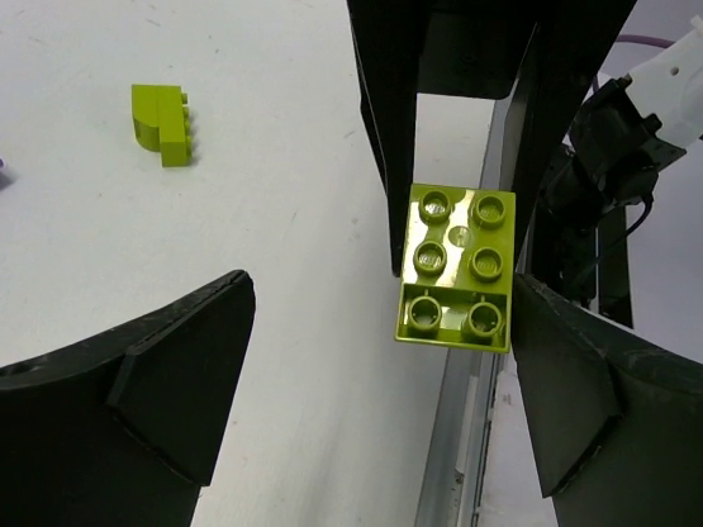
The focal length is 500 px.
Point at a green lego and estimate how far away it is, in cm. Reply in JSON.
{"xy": [460, 236], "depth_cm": 14.6}
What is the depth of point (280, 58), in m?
0.528
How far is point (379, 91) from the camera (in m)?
0.150
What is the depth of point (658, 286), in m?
0.508
